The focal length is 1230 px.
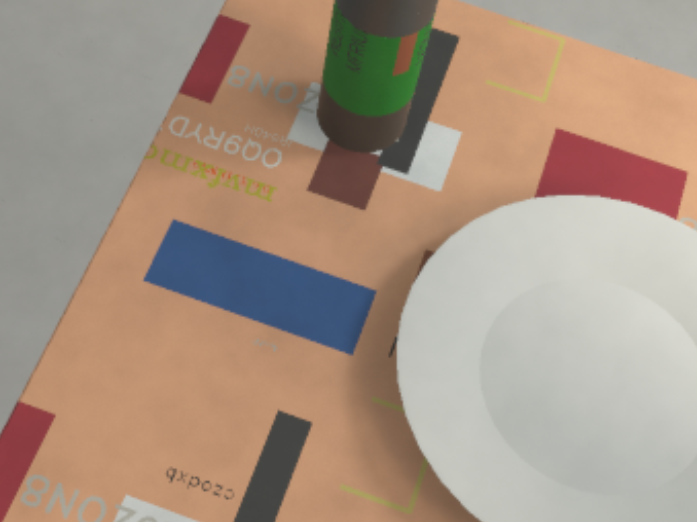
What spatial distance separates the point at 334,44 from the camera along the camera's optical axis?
74.8 centimetres

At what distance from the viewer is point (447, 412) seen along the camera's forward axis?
715 mm

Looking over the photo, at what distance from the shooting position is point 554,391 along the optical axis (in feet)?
2.424

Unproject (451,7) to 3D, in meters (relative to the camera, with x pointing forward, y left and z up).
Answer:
(0.887, -0.073, 0.181)

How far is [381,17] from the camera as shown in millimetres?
702

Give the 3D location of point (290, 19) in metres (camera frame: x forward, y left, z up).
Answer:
(0.865, 0.040, 0.168)

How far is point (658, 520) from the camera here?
699 mm

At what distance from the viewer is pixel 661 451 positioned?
728 millimetres

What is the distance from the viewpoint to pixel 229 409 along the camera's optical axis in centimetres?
71.2

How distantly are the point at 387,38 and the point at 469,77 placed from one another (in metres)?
0.154

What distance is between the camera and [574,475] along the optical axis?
713mm

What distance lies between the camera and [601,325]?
76.6 cm

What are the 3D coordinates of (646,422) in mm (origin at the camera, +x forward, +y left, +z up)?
(736, -177, -96)
